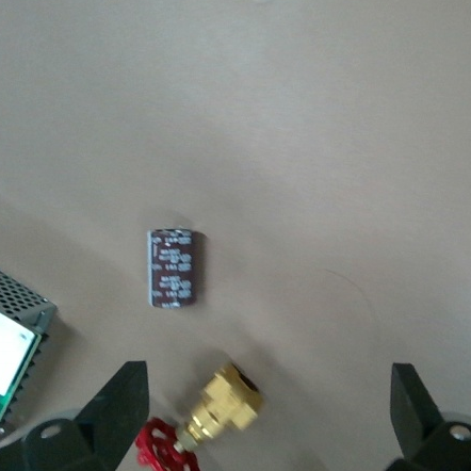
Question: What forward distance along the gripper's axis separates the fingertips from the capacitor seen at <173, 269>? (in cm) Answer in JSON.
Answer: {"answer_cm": 8.8}

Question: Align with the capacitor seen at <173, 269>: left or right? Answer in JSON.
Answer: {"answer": "left"}

